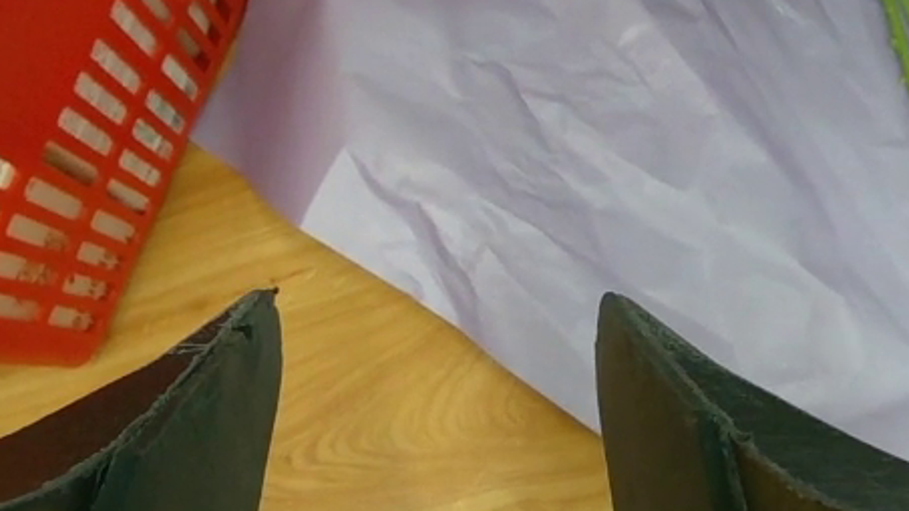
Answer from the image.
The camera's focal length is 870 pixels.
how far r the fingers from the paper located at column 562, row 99 26.3 cm
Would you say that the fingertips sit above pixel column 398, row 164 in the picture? no
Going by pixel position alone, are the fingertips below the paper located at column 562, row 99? yes
